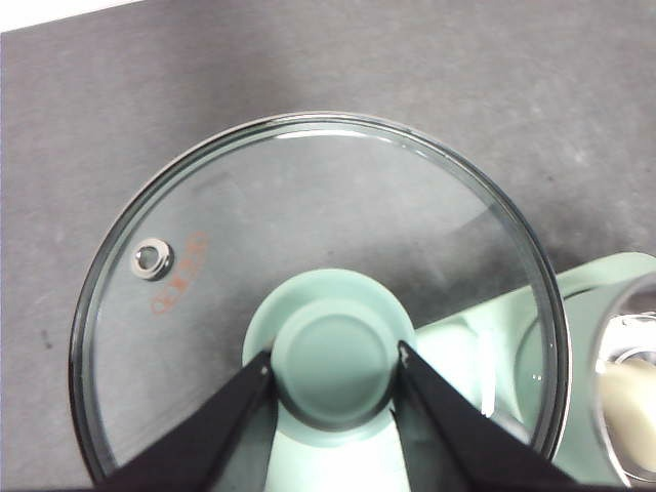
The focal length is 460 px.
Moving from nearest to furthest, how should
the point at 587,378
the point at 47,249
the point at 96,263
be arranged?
1. the point at 96,263
2. the point at 587,378
3. the point at 47,249

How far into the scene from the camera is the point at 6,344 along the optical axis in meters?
0.361

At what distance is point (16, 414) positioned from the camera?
350 millimetres

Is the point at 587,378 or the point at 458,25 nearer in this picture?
the point at 587,378

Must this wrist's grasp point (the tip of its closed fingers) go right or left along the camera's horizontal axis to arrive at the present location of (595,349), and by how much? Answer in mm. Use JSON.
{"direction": "right", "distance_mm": 146}

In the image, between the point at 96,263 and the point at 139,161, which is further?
the point at 139,161

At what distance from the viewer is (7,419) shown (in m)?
0.348

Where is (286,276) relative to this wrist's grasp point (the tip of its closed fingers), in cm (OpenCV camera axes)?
(-4.3, -0.4, 27.4)

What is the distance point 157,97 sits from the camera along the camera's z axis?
423 mm

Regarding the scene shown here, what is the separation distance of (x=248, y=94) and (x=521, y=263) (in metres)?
0.342

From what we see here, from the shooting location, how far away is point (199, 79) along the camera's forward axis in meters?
0.432

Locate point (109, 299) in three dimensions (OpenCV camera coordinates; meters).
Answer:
(-0.071, 0.017, 0.147)

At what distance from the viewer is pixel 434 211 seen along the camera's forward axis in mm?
427

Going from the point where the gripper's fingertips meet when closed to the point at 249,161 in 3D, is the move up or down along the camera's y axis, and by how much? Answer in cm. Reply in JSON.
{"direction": "up", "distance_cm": 5.8}

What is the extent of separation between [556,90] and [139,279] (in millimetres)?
460

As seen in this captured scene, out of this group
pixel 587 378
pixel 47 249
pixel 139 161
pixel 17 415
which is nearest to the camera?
pixel 587 378

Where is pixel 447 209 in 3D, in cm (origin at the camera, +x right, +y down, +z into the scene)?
(10.3, -3.4, 42.9)

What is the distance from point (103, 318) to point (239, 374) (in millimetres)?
68

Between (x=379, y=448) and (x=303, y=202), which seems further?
(x=303, y=202)

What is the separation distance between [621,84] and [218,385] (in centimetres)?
48.9

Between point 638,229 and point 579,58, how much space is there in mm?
185

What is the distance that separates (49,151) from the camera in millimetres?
400

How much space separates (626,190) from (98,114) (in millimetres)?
496

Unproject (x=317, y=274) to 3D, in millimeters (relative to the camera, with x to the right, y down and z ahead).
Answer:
(-5, 7, 119)

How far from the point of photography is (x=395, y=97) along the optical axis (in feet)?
1.478

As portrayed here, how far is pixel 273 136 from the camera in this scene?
0.154 metres

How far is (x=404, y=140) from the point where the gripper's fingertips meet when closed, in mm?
76
